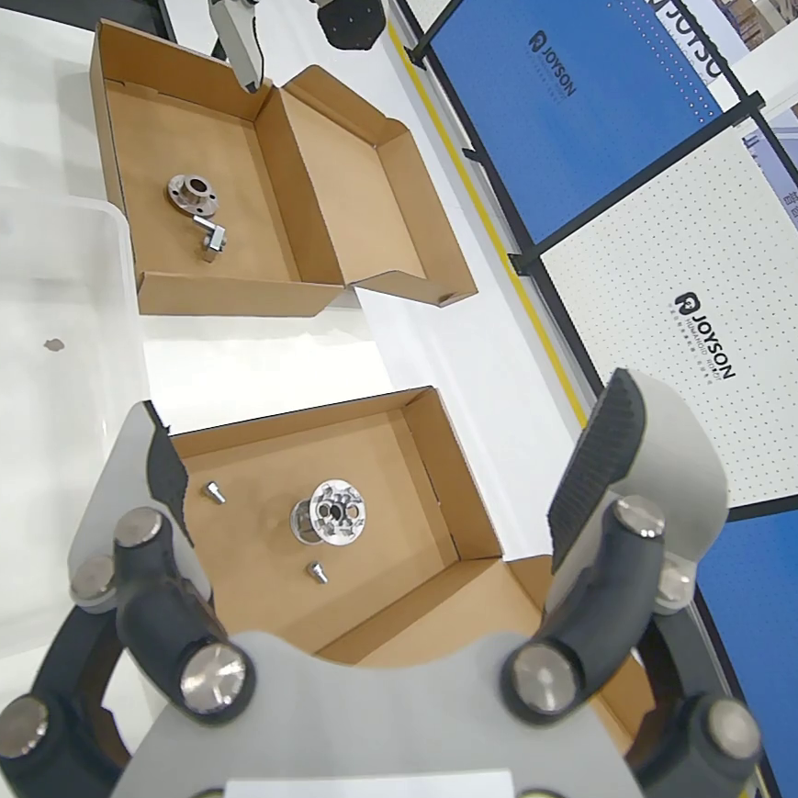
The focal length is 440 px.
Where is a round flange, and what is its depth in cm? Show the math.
Position in the image: (189, 193)
Edges: (168, 196), (216, 196)
Size in pixels = 216 - 168 = 48 px
True size: about 4.8 cm
Depth = focal length * true size / size in pixels = 440 * 4.8 / 48 = 44.0 cm
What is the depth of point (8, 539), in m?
0.286
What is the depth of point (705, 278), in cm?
172.1
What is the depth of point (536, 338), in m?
2.135
